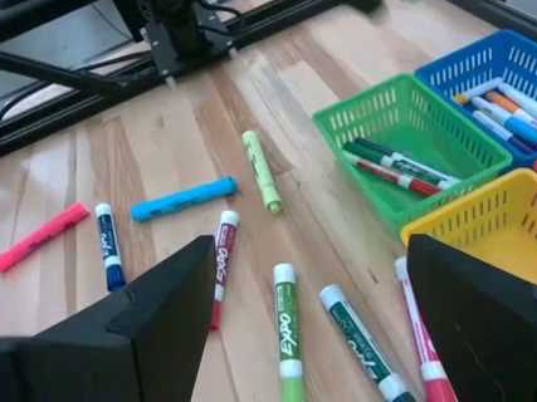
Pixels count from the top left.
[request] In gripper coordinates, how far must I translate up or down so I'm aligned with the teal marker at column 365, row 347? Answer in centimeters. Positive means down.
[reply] +16.1
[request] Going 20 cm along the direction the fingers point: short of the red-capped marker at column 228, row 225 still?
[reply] yes
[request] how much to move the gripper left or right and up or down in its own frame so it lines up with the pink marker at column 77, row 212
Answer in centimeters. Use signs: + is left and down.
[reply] [+24.1, +14.9]
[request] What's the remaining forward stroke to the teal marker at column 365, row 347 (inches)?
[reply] 5.3
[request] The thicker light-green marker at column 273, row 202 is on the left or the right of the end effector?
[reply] left
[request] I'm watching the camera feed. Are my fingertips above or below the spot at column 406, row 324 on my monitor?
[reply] above
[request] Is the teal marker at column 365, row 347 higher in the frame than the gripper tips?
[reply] no
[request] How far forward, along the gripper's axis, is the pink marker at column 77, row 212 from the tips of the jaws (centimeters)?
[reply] 33.5
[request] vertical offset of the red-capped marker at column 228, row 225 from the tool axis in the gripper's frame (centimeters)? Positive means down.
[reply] +12.8
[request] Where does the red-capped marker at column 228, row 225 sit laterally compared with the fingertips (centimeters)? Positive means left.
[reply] +5.5
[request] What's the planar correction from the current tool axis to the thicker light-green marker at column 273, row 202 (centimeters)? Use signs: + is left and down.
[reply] [+1.1, +11.0]
